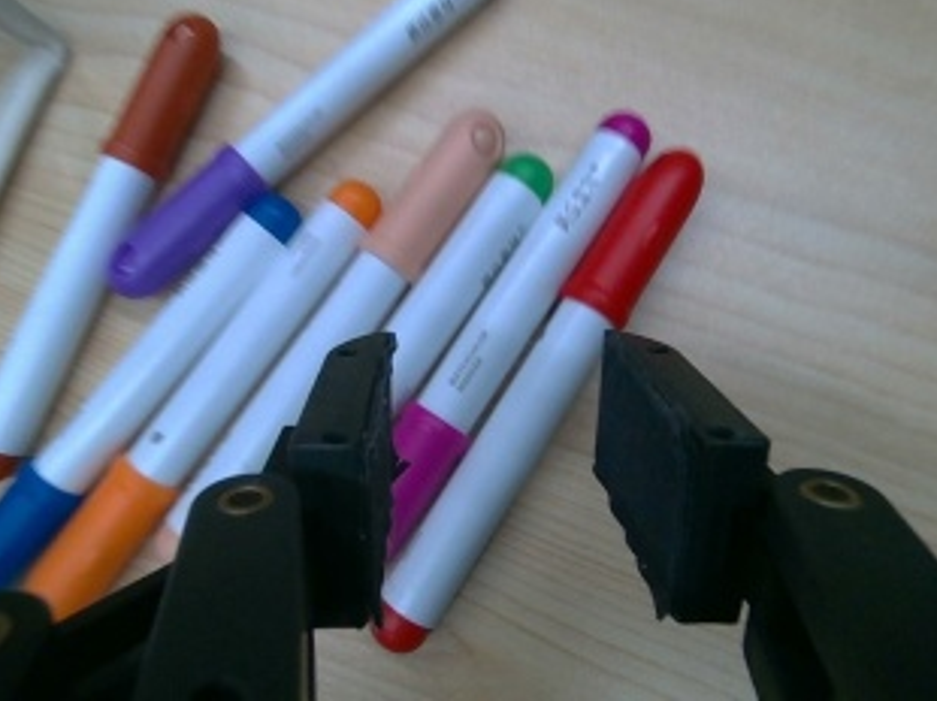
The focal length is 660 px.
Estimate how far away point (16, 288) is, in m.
0.184
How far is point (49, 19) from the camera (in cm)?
19.9
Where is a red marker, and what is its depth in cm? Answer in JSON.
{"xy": [170, 89], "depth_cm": 17.5}
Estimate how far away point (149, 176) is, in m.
0.173
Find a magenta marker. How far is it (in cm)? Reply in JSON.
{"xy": [439, 418], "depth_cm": 15.3}
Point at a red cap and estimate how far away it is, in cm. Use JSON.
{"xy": [618, 267], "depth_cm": 15.5}
